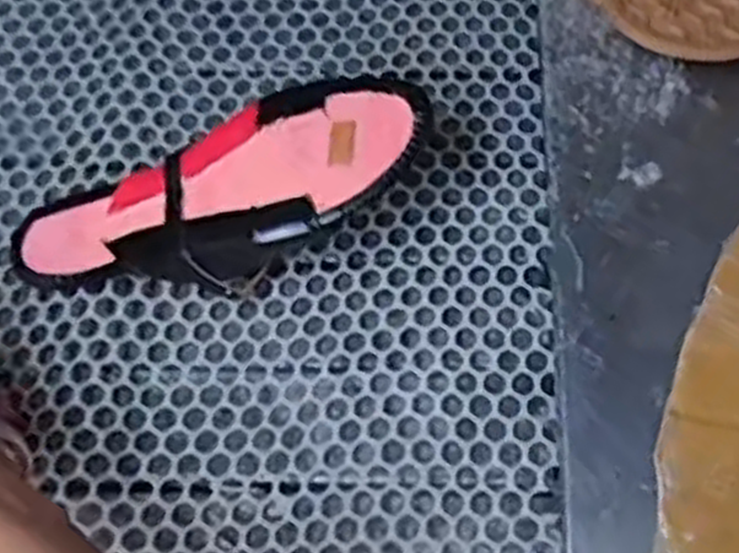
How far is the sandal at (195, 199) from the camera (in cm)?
50.0
